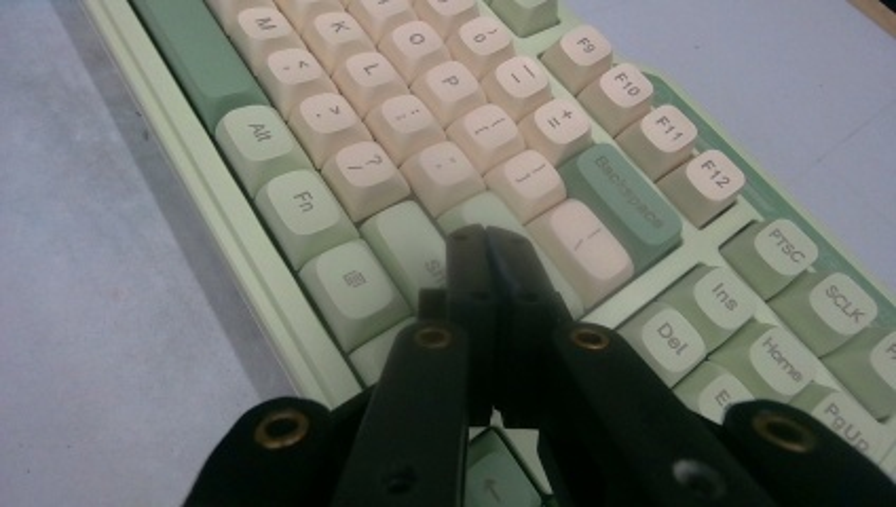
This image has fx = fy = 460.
Question: Turn the photo upside down with a half-turn. Is the Enter key at <605, 182> then to the right or left of the darker green space bar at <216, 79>? Return JSON.
Answer: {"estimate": "left"}

Question: Shove the darker green space bar away from the Enter key at <605, 182>: does it go left or right in this picture? Return JSON.
Answer: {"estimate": "left"}

